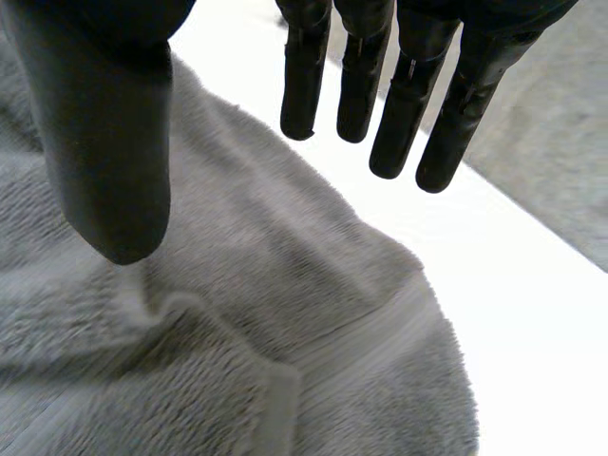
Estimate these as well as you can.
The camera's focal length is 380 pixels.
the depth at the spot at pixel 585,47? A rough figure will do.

53 cm

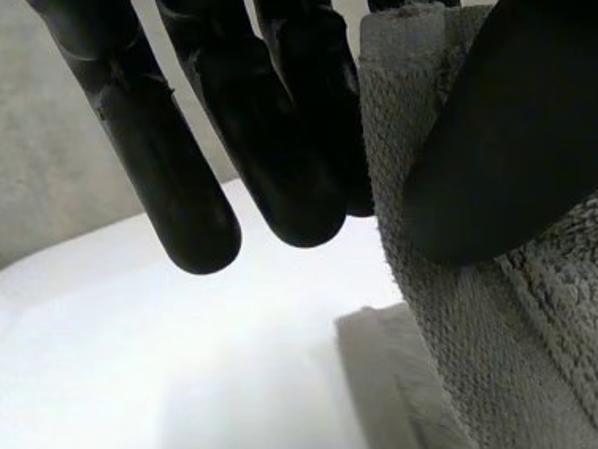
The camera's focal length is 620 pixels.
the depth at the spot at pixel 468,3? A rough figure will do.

62 cm

